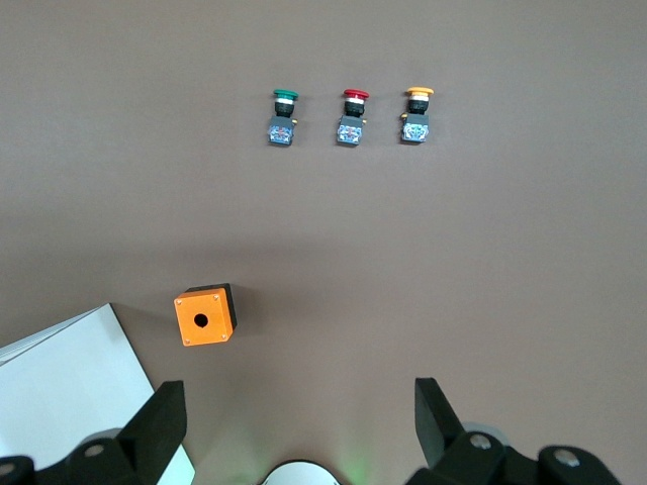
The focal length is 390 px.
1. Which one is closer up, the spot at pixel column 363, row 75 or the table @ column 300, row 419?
the spot at pixel column 363, row 75
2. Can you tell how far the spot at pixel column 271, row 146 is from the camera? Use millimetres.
614 millimetres
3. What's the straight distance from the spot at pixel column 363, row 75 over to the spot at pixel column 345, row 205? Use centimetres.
20.0 centimetres
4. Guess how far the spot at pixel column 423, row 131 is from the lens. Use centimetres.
57.9 centimetres
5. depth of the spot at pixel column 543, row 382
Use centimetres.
67.2 centimetres
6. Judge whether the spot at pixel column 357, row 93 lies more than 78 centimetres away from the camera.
no
